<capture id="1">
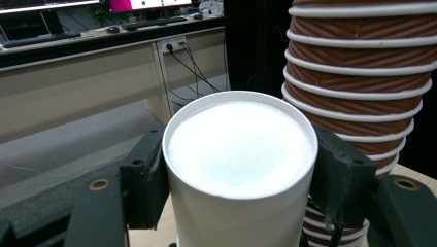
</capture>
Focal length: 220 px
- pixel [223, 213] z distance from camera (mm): 69
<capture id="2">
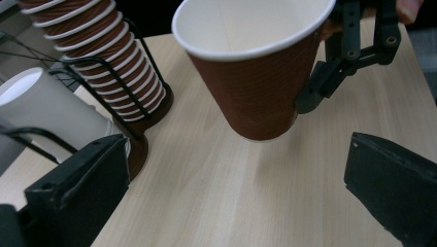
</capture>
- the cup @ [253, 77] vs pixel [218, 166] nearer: cup @ [253, 77]
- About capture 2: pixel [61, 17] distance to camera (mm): 224
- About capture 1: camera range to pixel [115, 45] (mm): 858
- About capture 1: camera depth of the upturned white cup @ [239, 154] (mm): 81
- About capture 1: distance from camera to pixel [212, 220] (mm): 71
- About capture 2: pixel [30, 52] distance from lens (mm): 1340
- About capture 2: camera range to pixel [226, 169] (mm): 260
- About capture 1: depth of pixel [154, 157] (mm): 78
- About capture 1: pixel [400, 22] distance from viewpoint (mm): 105
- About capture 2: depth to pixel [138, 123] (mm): 336
